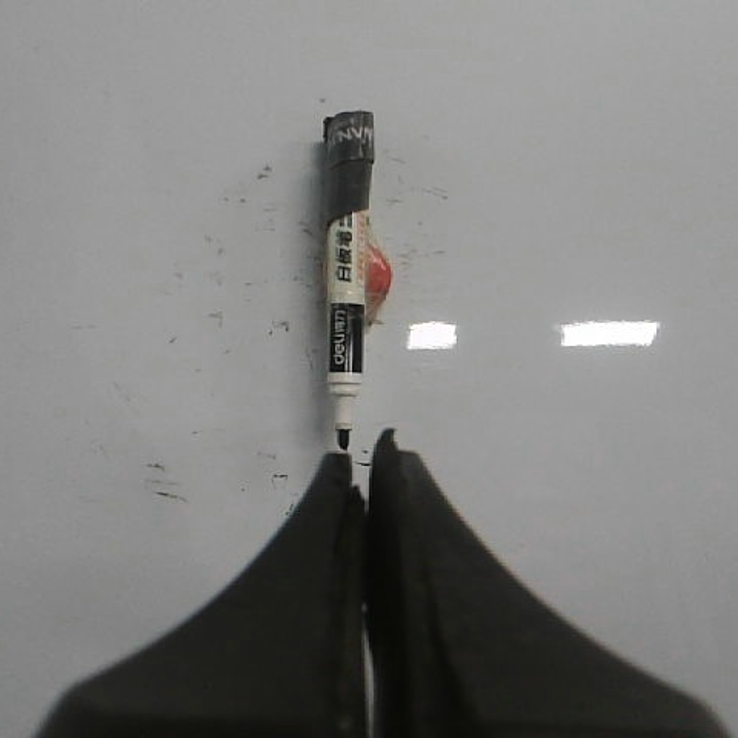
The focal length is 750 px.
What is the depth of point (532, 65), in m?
0.35
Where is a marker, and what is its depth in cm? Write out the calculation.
Location: (348, 131)
Edge pixels: (326, 280), (364, 280)
Span in pixels = 364 - 326 = 38 px
True span: about 1.6 cm
Depth = focal length * true span / span in pixels = 750 * 1.6 / 38 = 31.6 cm
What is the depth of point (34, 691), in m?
0.31
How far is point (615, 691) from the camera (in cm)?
6.4
